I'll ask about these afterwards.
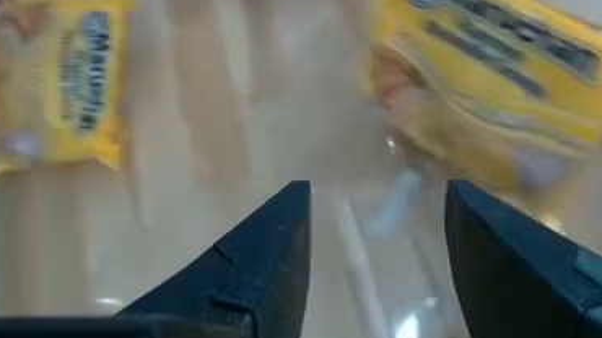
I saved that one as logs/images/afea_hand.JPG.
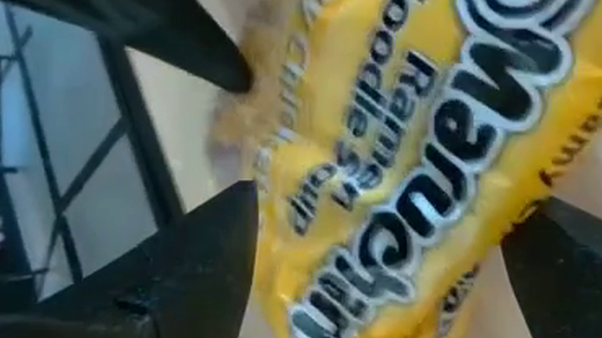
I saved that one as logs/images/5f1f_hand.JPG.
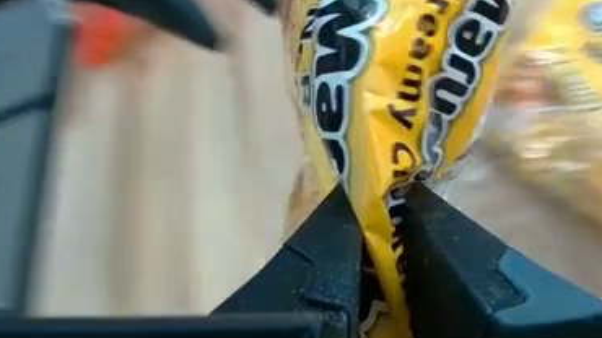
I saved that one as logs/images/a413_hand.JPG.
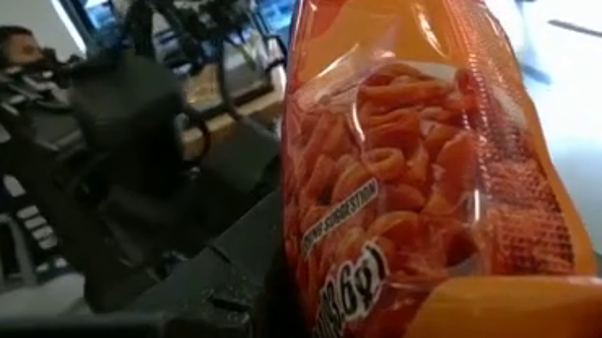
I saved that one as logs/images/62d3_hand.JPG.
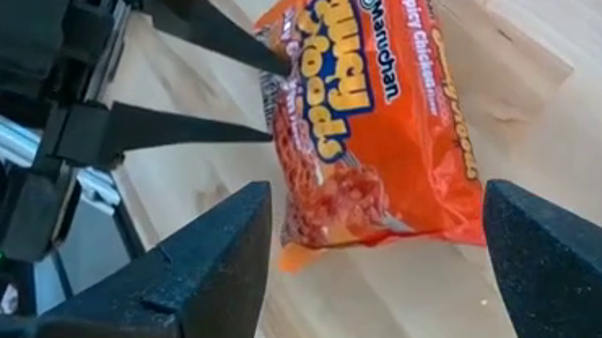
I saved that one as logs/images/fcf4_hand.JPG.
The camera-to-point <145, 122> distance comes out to 23.6 centimeters.
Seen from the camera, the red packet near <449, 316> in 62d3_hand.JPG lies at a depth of 5.9 centimeters.
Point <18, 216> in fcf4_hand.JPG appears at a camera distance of 22.3 centimeters.
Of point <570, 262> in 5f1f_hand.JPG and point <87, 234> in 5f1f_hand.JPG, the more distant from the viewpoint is point <87, 234> in 5f1f_hand.JPG.
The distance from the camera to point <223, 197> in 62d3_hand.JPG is 31.8 centimeters.
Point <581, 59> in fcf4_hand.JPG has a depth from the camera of 19.0 centimeters.
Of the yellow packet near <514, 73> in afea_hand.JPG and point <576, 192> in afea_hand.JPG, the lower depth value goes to the yellow packet near <514, 73> in afea_hand.JPG.
